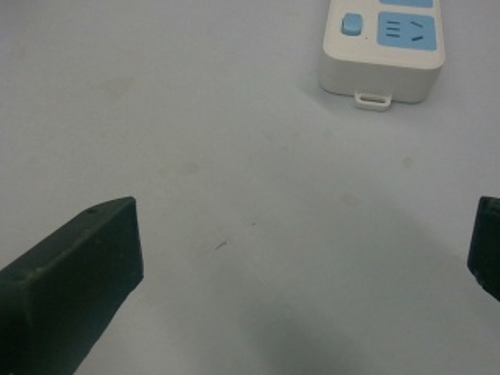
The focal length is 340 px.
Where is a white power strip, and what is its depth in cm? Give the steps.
Pixel: (383, 50)
Edges: (322, 55), (444, 55)
Size in the image = 444 - 322 = 122 px
Physical size ≈ 6.9 cm
Distance = focal length × physical size / size in the image = 340 × 6.9 / 122 = 19.2 cm
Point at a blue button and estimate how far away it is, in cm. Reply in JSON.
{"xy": [352, 22], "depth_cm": 20.7}
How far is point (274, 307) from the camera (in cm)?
15.0
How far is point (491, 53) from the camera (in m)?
0.235
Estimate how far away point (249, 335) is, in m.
0.144
